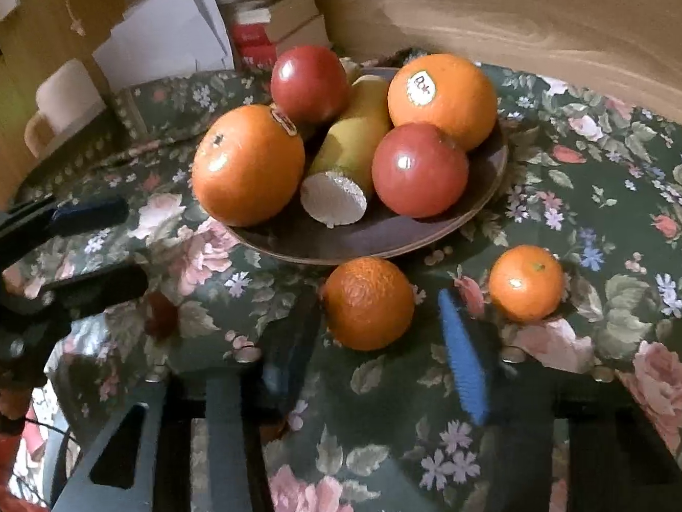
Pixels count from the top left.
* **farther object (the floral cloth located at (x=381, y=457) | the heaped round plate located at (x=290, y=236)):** heaped round plate
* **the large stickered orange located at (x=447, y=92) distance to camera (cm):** 15
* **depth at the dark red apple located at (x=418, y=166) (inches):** 5
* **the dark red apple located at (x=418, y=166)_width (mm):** 44
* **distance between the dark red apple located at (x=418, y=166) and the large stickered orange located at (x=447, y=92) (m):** 0.05
